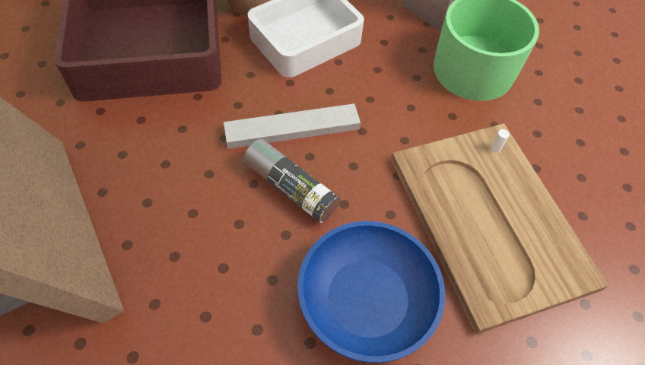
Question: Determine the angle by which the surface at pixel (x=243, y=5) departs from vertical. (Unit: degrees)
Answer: 13°

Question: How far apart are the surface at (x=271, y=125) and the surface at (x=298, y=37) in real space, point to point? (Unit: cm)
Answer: 9.6 centimetres

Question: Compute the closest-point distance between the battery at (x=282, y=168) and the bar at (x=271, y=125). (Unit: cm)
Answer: 0.7 centimetres

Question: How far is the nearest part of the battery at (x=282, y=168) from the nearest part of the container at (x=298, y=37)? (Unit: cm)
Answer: 7.4 centimetres

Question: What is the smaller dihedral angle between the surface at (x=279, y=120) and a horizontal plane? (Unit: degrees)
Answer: 0°

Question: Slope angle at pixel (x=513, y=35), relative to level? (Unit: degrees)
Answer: 89°

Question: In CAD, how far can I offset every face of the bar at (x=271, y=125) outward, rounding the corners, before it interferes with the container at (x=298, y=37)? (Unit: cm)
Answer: 4.2 centimetres

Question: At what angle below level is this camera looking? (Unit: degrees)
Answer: 58°

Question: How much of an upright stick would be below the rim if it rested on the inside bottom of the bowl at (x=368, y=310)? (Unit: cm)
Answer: 1.8 centimetres

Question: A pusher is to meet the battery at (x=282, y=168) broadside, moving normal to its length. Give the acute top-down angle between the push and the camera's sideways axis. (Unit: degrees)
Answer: 53°

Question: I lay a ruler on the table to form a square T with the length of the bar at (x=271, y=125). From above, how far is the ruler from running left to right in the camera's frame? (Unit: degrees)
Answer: 74°

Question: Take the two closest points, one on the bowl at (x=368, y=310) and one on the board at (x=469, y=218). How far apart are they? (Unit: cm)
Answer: 1.6 centimetres

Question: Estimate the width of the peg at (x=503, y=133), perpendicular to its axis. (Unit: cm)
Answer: 0.7 centimetres

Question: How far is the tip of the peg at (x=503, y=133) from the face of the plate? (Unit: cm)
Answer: 1.8 centimetres

